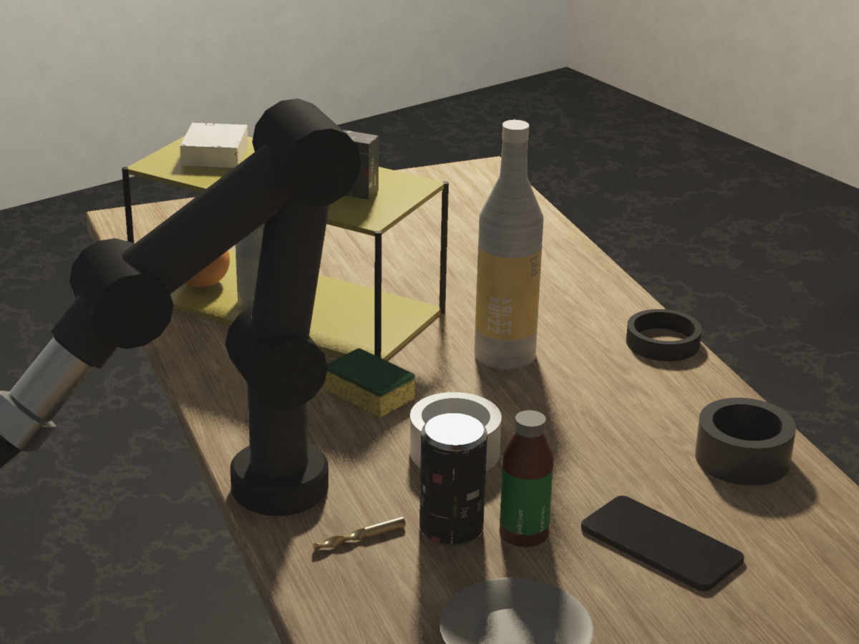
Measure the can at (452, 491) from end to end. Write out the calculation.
Real size ≈ 13.4 cm
Edges: (451, 545), (454, 414)
Size in the image = √((454 - 451)² + (545 - 414)²) = 131 px
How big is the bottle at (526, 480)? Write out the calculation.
Real size ≈ 14.4 cm
Edges: (523, 546), (530, 410)
Size in the image = √((530 - 523)² + (546 - 410)²) = 136 px
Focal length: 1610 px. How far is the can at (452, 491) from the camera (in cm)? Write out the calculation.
Distance from the camera = focal length × real size / size in the image = 1610 × 13.4 / 131 = 164.7 cm
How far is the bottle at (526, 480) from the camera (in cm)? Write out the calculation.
Distance from the camera = focal length × real size / size in the image = 1610 × 14.4 / 136 = 170.5 cm
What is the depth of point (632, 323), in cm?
200.8
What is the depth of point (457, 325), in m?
2.047
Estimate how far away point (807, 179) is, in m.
4.498
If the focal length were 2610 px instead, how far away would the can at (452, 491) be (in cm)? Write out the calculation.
Distance from the camera = focal length × real size / size in the image = 2610 × 13.4 / 131 = 267.0 cm
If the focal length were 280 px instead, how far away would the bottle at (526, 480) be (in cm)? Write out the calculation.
Distance from the camera = focal length × real size / size in the image = 280 × 14.4 / 136 = 29.6 cm
